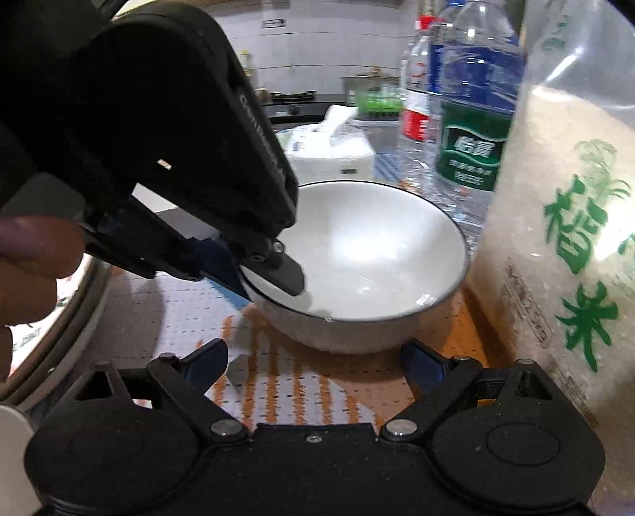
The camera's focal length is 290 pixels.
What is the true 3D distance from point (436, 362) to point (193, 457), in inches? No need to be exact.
Roughly 3 in.
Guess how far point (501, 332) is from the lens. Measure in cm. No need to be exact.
Looks like 13 cm.
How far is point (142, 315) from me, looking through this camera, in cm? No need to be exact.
19 cm from the camera.
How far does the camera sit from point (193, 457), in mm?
I'd say 45 mm.
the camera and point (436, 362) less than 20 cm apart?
Yes
